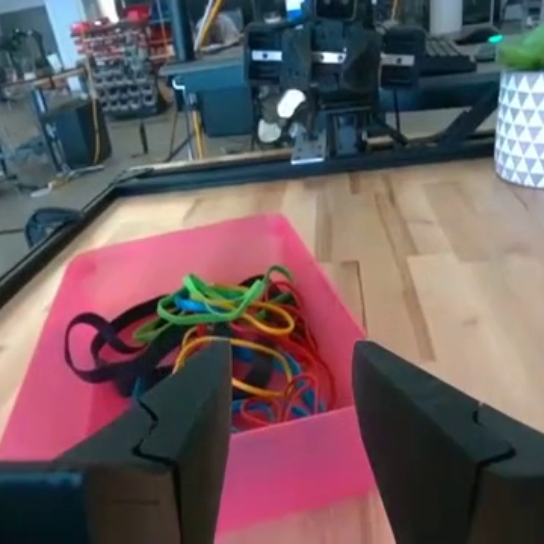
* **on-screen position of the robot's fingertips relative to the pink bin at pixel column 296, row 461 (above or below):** Above.
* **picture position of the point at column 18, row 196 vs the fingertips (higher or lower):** Higher.
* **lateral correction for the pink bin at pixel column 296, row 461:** Right.
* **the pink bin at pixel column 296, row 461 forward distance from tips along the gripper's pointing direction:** 0.091 metres.
